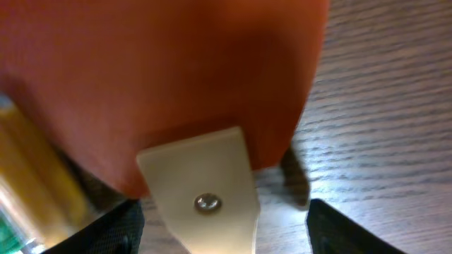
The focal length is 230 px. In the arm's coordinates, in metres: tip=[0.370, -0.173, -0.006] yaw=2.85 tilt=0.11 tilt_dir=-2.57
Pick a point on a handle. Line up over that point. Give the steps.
Handle: at (205, 190)
Going straight down, the gripper lands at: (223, 210)
Gap right in the picture ≈ -0.006 m
Gap up in the picture ≈ 0.021 m
Picture right, in the arm's axes = (cos(yaw), sin(yaw)) = (cos(2.85), sin(2.85)) = (-0.958, 0.287)
Picture up, in the arm's axes = (-sin(yaw), cos(yaw)) = (-0.287, -0.958)
Move = gap right · picture right + gap up · picture up = -0.006 · (-0.958, 0.287) + 0.021 · (-0.287, -0.958) = (0.000, -0.022) m
Goal = tip + move = (0.370, -0.173) + (0.000, -0.022) = (0.370, -0.195) m
Distance to move = √(0.000² + (-0.022)²) = 0.022 m
Lined up already (within 0.02 m)? 0.022 ≥ 0.02, so no
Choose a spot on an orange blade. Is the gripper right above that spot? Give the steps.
Orange blade: at (163, 78)
Going straight down, the gripper lands at: (223, 210)
Gap right in the picture ≈ -0.018 m
Gap up in the picture ≈ 0.055 m
Picture right, in the arm's axes = (cos(yaw), sin(yaw)) = (cos(2.85), sin(2.85)) = (-0.958, 0.287)
Picture up, in the arm's axes = (-sin(yaw), cos(yaw)) = (-0.287, -0.958)
Move = gap right · picture right + gap up · picture up = -0.018 · (-0.958, 0.287) + 0.055 · (-0.287, -0.958) = (0.001, -0.058) m
Goal = tip + move = (0.370, -0.173) + (0.001, -0.058) = (0.371, -0.231) m
Distance to move = √(0.001² + (-0.058)²) = 0.058 m
Lined up (within 0.02 m)? 0.058 ≥ 0.02, so no
